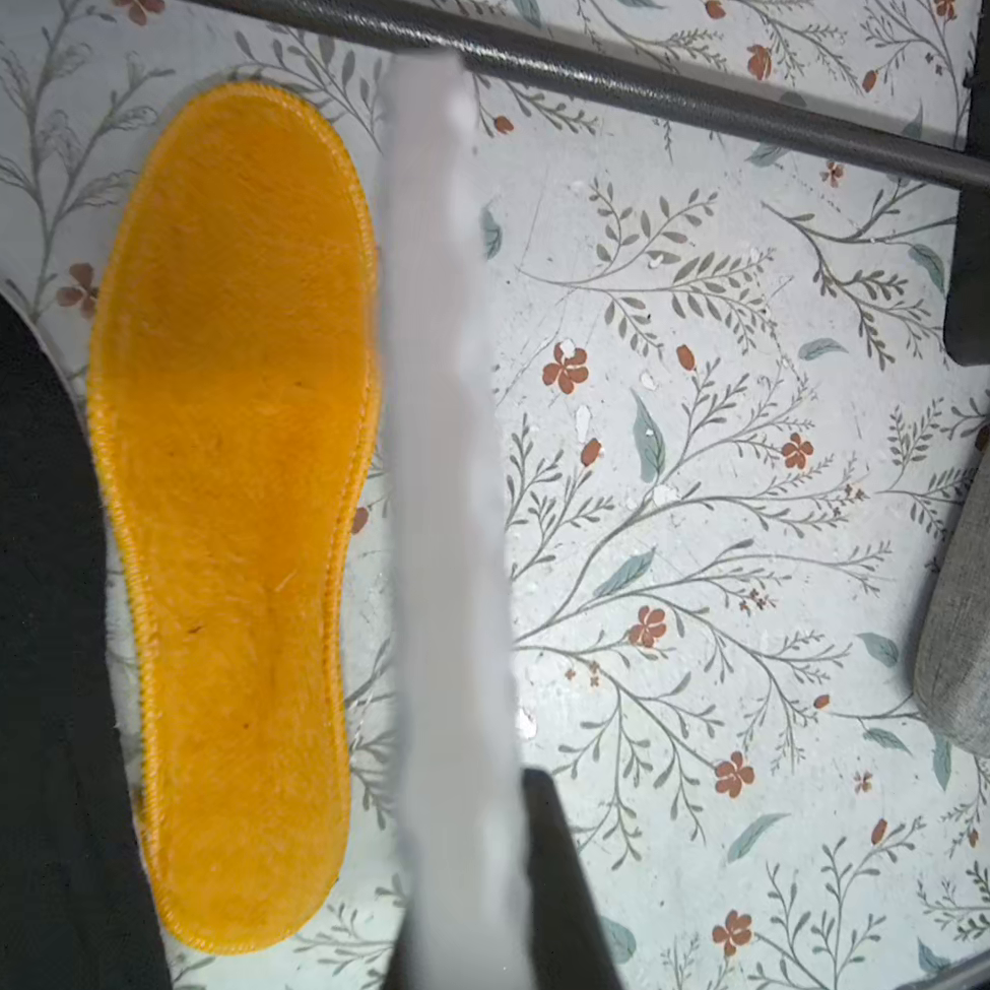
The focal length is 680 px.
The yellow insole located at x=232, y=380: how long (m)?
0.237 m
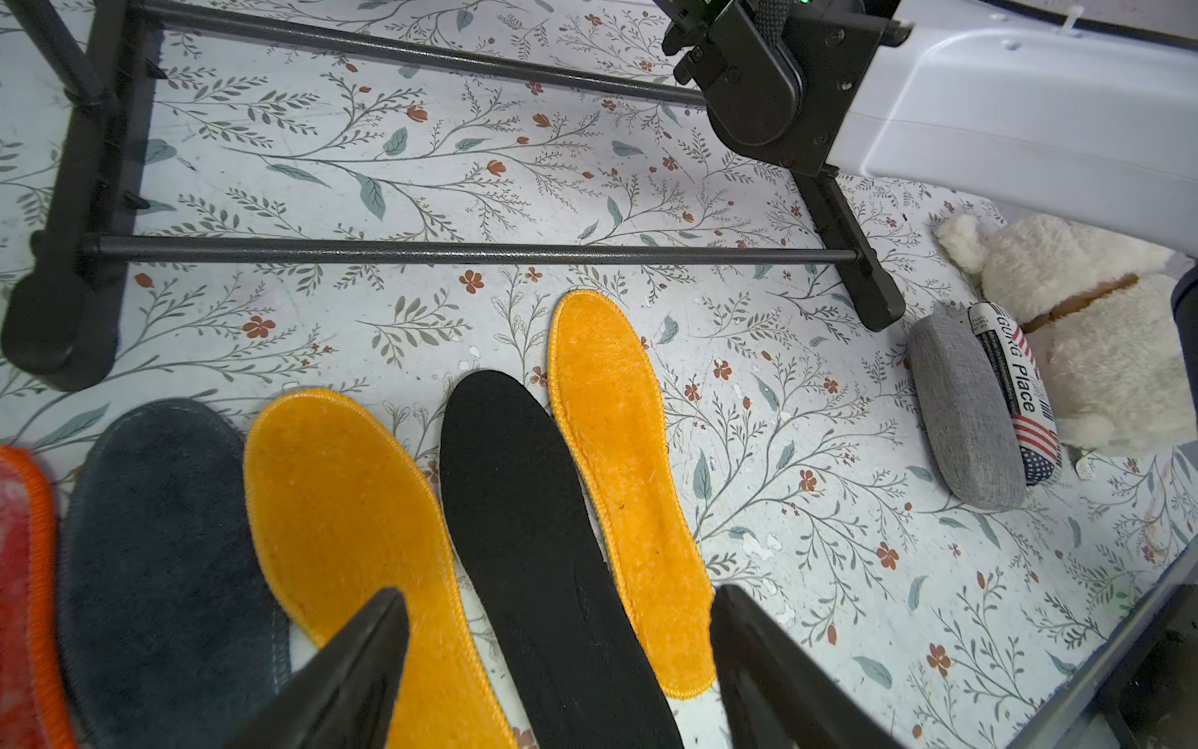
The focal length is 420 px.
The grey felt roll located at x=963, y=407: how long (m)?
0.155 m
